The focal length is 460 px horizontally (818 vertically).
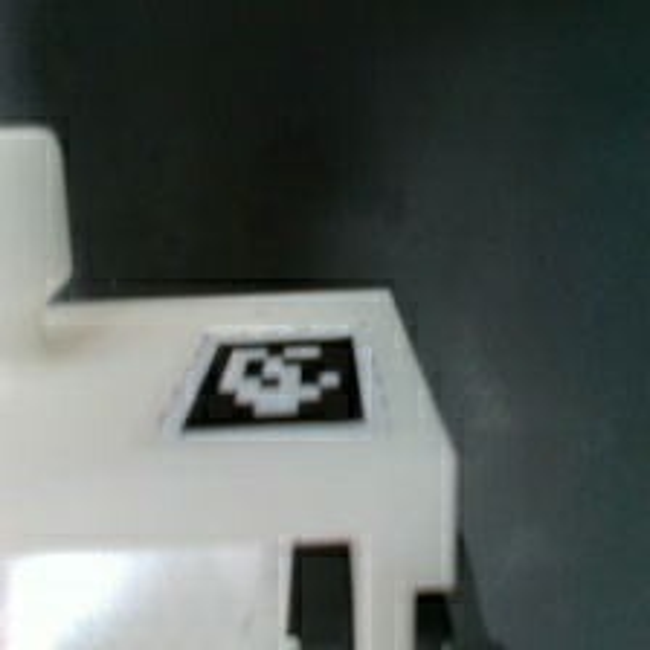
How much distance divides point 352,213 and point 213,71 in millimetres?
40

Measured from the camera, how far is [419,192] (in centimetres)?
12.0

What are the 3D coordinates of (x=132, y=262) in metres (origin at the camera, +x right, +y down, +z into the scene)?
(-0.053, -0.009, 0.123)

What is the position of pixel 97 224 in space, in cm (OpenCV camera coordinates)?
(-6.1, -1.4, 12.1)

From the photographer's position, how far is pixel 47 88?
4.47 inches

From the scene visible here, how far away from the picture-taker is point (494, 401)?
0.13 metres

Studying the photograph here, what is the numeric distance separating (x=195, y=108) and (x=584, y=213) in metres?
0.10

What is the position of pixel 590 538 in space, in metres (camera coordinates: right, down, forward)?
(0.081, 0.038, 0.143)

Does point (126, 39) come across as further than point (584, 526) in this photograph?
No

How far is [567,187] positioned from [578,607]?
0.08m

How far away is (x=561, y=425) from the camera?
135 millimetres

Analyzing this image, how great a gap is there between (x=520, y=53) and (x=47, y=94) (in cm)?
11.7

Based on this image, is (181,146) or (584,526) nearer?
(181,146)

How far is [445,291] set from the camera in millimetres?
126

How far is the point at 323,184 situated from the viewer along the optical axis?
0.12 meters

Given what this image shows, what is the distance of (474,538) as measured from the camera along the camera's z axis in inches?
5.62

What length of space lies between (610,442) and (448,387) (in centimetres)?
5.0

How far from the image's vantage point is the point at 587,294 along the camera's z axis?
4.98 inches

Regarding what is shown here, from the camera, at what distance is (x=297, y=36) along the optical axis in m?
0.11

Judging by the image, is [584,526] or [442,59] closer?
[442,59]

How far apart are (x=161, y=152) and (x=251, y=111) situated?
0.078ft
